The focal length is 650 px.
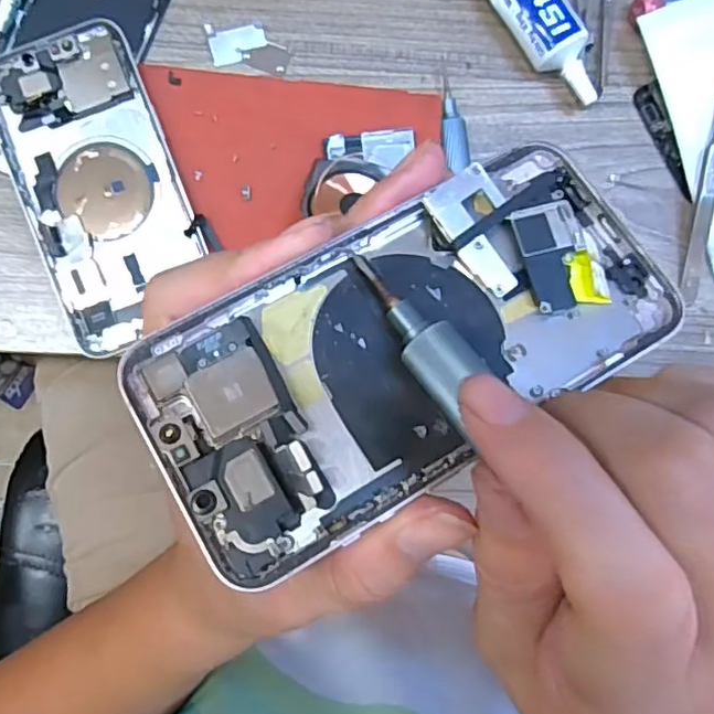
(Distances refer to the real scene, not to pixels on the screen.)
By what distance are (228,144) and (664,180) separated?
0.789 feet

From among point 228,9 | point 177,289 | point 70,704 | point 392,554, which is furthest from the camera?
point 228,9

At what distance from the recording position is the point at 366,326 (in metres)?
0.182

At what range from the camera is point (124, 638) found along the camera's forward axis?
0.266 meters

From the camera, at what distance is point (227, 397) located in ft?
0.548

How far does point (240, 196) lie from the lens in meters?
0.306

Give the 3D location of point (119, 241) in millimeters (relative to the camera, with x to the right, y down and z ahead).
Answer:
(-112, -55, 299)

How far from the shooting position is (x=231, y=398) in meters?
0.167

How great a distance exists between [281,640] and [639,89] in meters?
0.359

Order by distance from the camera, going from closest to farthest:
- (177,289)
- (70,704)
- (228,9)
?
1. (177,289)
2. (70,704)
3. (228,9)

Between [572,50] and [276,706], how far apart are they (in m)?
0.355

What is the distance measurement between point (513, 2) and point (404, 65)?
0.207ft

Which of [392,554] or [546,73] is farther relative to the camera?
[546,73]

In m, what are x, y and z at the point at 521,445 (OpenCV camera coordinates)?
(0.033, 0.018, 0.133)

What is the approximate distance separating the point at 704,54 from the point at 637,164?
0.062 m

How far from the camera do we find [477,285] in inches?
7.44

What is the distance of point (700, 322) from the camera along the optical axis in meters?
0.373

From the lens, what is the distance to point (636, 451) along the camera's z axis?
131 millimetres

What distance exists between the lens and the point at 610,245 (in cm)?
19.6

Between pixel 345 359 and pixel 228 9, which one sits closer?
pixel 345 359

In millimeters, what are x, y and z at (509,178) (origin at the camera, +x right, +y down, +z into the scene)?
(46, -55, 201)

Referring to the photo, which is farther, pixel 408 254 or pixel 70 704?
pixel 70 704

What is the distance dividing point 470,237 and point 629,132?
0.777 ft
